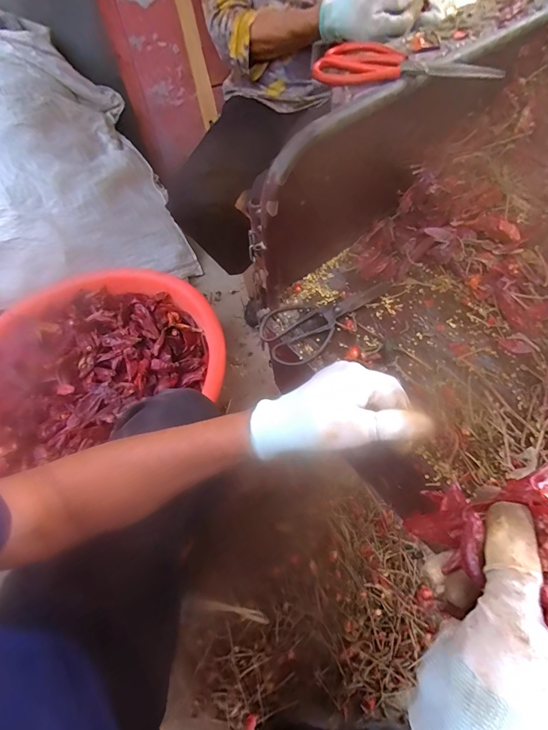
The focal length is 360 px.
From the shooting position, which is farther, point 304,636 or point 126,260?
point 126,260

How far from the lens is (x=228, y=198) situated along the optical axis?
71.1 centimetres

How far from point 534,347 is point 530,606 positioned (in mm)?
391

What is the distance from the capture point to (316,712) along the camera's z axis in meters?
0.58

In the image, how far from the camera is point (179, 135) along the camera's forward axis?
1.12 meters

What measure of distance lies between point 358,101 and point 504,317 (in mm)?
331

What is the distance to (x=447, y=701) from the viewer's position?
179mm

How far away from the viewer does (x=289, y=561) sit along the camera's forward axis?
2.210ft

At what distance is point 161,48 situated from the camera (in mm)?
947

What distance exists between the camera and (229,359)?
3.190 feet

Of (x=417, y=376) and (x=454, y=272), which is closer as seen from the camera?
(x=417, y=376)

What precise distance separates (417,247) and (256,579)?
0.64 m

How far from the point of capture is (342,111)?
1.227 feet

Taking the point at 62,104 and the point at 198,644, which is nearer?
the point at 198,644

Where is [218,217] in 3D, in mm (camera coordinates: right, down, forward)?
(-113, -301, 727)

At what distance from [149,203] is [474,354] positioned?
3.035ft

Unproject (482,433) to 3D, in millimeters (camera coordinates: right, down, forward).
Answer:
(232, 76, 397)

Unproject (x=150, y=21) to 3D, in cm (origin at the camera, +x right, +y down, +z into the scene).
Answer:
(-30.4, -84.9, 88.2)

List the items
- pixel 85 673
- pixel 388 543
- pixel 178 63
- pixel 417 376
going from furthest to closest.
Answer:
pixel 178 63
pixel 388 543
pixel 417 376
pixel 85 673

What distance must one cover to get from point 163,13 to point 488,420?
1.13 metres

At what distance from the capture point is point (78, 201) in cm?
90.2

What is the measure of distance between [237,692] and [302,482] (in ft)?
1.16

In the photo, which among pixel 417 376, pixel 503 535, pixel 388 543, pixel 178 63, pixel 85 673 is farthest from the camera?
pixel 178 63
